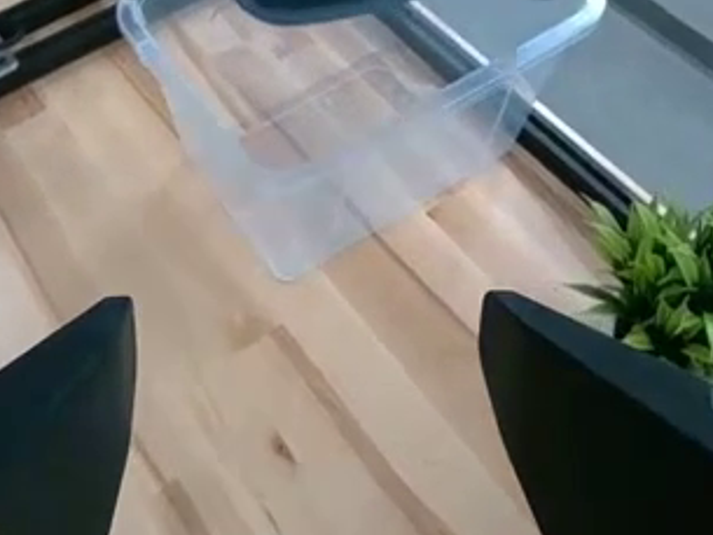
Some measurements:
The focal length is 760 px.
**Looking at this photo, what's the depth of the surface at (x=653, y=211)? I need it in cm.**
Approximately 42.0 centimetres.

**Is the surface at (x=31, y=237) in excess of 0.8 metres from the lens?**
Nope.

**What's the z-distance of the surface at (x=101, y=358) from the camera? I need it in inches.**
Approximately 3.2 inches.

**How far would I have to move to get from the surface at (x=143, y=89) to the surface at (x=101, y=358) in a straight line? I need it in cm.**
Approximately 56.7 centimetres.

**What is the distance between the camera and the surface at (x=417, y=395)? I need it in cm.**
Approximately 49.5 centimetres.

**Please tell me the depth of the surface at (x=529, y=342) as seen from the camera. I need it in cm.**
Approximately 9.9 centimetres.

